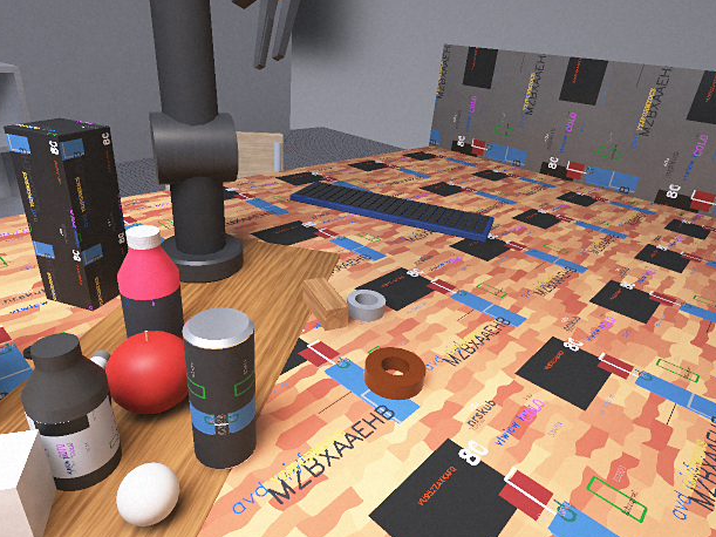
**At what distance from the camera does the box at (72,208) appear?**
0.531 m

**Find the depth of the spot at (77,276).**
0.573 m

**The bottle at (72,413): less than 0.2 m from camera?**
no

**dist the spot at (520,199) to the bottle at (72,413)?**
1.103 m

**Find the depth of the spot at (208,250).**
0.682 m

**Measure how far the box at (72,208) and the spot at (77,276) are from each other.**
0.091 m

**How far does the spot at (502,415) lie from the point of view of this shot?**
0.485 m

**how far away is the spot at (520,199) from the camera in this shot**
1.200 m

